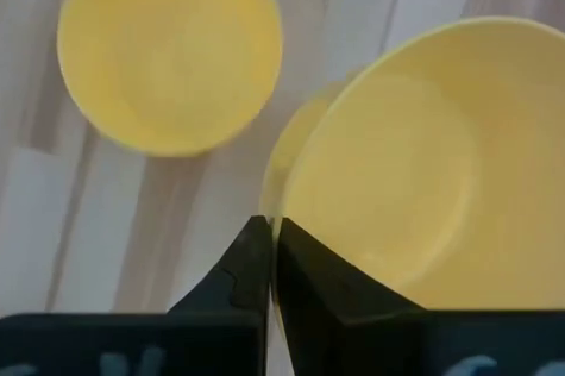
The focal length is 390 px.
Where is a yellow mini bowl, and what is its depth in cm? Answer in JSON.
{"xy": [169, 32], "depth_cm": 24.5}
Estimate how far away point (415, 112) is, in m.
0.14
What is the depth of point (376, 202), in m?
0.15
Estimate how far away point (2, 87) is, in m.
0.25
